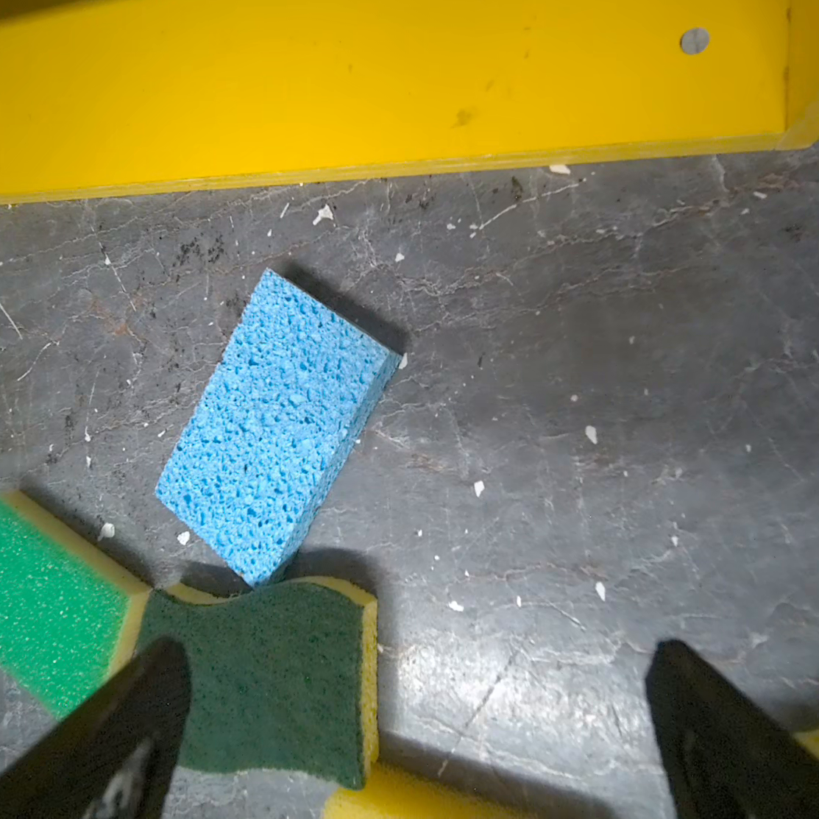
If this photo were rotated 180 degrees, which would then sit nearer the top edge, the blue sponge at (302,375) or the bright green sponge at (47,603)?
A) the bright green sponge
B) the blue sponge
A
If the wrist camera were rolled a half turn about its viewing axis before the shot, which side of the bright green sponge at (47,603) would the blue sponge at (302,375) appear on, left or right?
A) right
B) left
B
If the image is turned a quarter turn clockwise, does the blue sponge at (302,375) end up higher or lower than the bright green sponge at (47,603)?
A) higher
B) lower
B
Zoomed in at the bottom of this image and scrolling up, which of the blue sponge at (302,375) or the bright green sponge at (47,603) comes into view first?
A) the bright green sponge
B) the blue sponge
A
